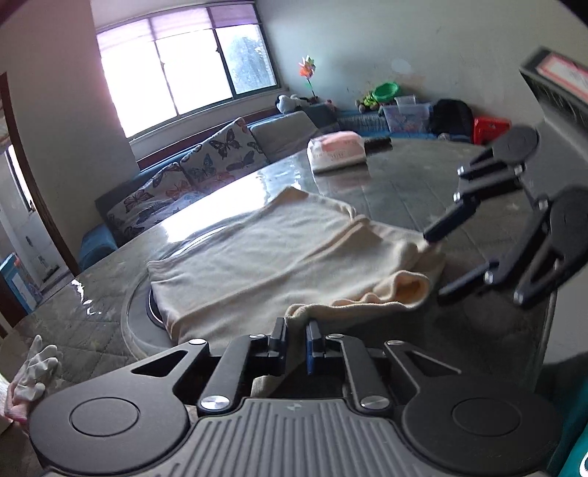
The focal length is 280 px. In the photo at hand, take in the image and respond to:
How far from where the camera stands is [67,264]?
148.5 centimetres

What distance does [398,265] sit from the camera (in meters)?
0.22

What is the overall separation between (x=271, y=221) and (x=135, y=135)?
2560 millimetres

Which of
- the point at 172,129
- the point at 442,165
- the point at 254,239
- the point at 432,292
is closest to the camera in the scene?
the point at 432,292

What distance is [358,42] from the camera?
2.06 m

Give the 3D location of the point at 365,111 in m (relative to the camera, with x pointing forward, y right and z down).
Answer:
(2.327, 0.671, -1.214)

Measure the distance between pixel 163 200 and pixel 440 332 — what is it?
69.24 inches

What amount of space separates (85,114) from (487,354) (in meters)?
2.25

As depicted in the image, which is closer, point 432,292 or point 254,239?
point 432,292

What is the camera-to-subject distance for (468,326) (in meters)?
0.17

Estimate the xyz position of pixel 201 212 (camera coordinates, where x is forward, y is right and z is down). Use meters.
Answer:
(0.557, -0.196, -0.056)

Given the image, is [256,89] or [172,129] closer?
[172,129]

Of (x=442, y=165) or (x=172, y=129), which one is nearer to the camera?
(x=442, y=165)

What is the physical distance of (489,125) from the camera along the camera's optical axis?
140.2 centimetres

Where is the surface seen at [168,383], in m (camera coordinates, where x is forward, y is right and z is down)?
(0.063, -0.035, 0.040)

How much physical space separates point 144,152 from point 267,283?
2556 millimetres

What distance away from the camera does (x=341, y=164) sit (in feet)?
1.80

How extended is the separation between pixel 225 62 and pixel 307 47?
93.9 cm

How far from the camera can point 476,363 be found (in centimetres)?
13.8

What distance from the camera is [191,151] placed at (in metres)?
1.82

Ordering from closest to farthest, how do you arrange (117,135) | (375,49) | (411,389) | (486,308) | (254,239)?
(411,389)
(486,308)
(254,239)
(117,135)
(375,49)

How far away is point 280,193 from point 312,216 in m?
0.10

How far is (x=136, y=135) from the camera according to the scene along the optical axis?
2.22m
